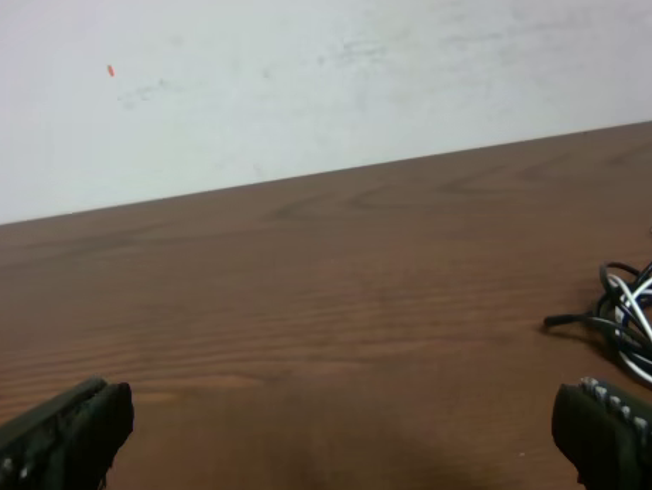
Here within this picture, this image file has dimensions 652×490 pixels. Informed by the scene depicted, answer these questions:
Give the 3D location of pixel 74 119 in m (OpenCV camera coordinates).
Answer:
(-0.307, -0.153, 0.571)

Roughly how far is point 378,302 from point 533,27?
0.408 meters

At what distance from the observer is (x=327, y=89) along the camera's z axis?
1.855 feet

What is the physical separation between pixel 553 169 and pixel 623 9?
0.217 m

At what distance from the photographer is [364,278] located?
15.94 inches

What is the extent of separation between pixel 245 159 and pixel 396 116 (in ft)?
0.669

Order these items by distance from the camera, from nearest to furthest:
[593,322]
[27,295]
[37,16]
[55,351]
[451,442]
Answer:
1. [451,442]
2. [593,322]
3. [55,351]
4. [27,295]
5. [37,16]

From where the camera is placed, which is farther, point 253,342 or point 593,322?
point 253,342

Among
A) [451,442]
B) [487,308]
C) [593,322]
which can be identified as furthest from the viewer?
[487,308]

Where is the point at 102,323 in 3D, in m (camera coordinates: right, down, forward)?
(-0.195, 0.068, 0.409)

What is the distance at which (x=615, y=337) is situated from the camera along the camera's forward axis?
280 mm

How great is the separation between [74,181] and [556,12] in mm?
640

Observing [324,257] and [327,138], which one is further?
[327,138]

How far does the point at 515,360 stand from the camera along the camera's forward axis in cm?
30.2

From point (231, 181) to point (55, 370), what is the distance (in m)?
0.324

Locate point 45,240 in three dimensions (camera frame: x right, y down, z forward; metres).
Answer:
(-0.340, -0.006, 0.571)

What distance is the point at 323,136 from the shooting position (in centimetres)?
59.6

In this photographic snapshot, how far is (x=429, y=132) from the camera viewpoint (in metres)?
0.599

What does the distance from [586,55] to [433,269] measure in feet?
1.264

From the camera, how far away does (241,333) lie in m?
0.368

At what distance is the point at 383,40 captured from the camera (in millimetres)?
540

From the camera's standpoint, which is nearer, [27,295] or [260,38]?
[27,295]

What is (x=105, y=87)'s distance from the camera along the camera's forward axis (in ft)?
1.815
